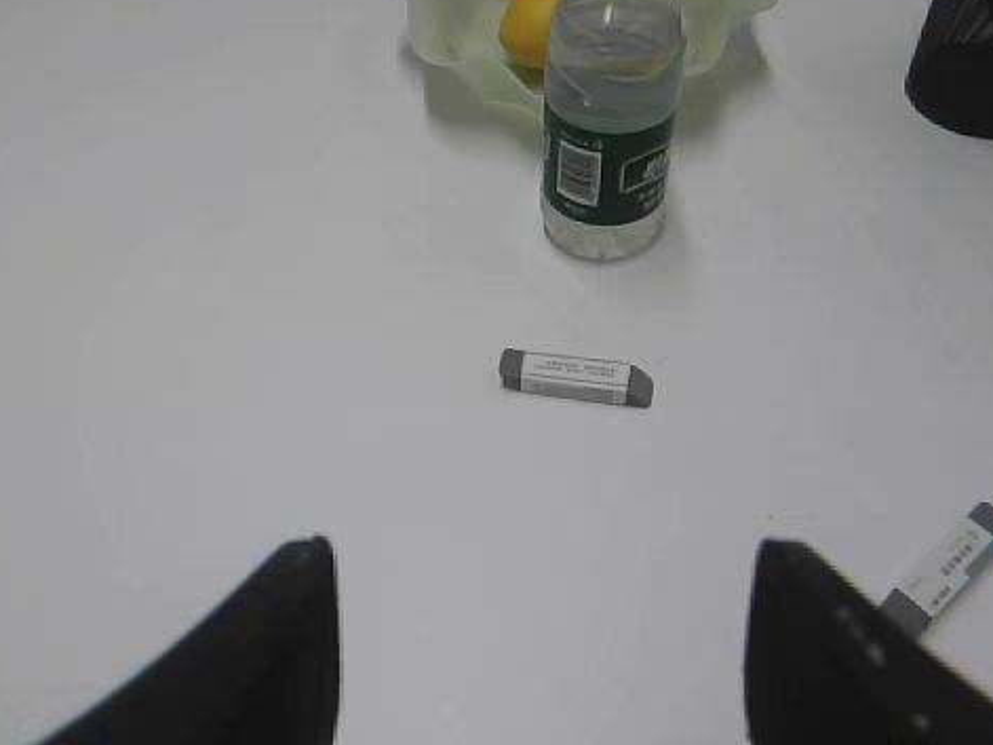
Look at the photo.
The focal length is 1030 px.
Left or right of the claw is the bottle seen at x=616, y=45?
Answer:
right
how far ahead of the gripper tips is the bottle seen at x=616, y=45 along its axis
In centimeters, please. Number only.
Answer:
32.6
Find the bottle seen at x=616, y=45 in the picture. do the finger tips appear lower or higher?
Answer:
lower
